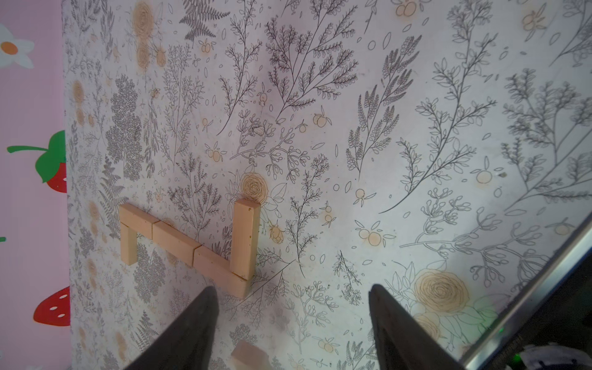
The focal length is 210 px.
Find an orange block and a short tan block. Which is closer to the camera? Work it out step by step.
Orange block: pixel (212, 266), depth ≈ 28.0 cm
Short tan block: pixel (128, 234), depth ≈ 36.3 cm
Compare the depths: 28.0 < 36.3
Answer: orange block
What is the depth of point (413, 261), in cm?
18.7
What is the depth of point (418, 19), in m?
0.16
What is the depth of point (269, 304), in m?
0.27
